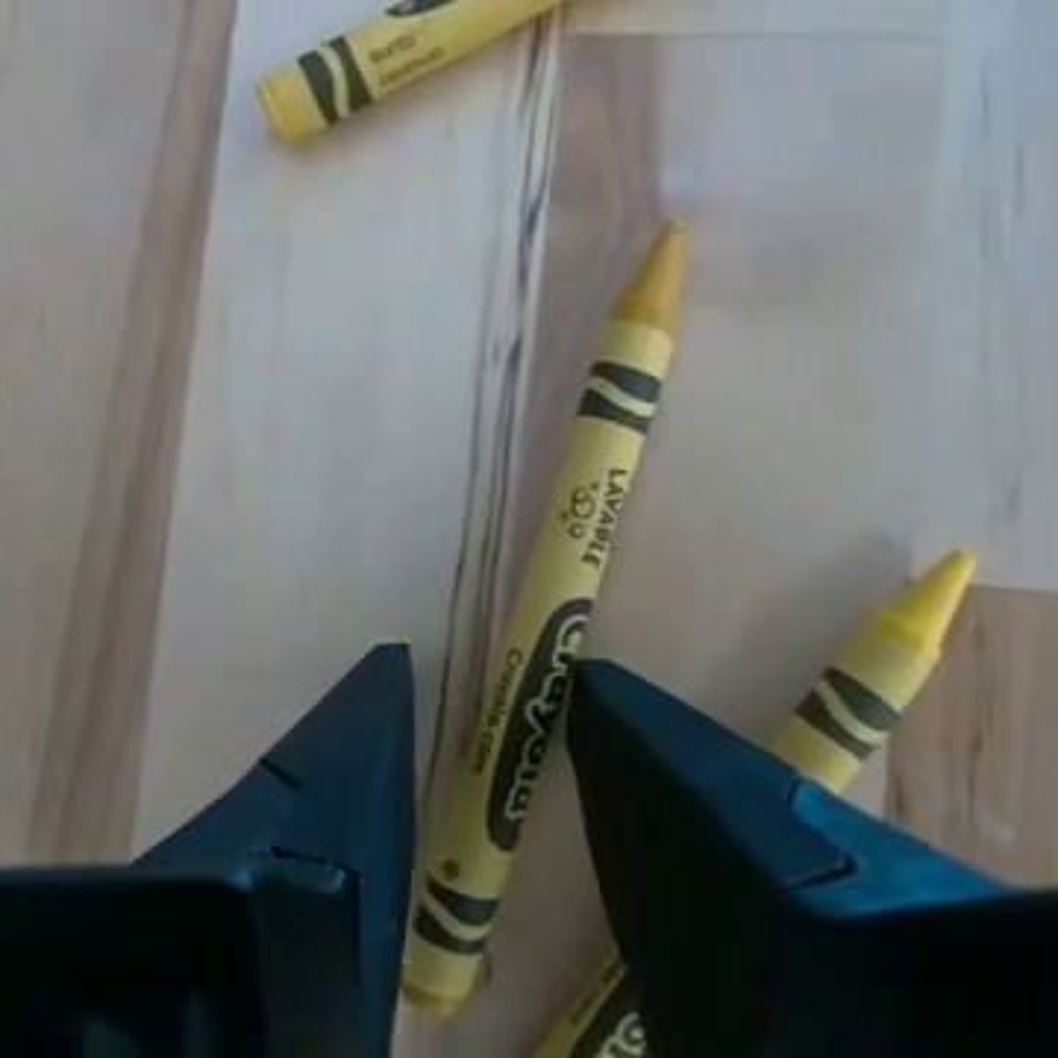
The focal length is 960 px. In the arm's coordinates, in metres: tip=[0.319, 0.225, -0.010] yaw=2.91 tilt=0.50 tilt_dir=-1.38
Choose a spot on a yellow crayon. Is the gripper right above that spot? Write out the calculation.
Yellow crayon: pixel (565, 559)
Where the gripper would land: (518, 693)
Gap right in the image ≈ 0.006 m
Gap up in the image ≈ 0.016 m
Image right, in the arm's axes = (cos(yaw), sin(yaw)) = (cos(2.91), sin(2.91)) = (-0.973, 0.230)
Image up, in the arm's axes = (-sin(yaw), cos(yaw)) = (-0.230, -0.973)
Move = gap right × image right + gap up × image up = 0.006 × (-0.973, 0.230) + 0.016 × (-0.230, -0.973) = (-0.010, -0.014) m
Target = tip + move = (0.319, 0.225) + (-0.010, -0.014) = (0.309, 0.211) m
Length of the move = √((-0.010)² + (-0.014)²) = 0.017 m
Lined up (within 0.02 m)? 0.017 < 0.02, so yes
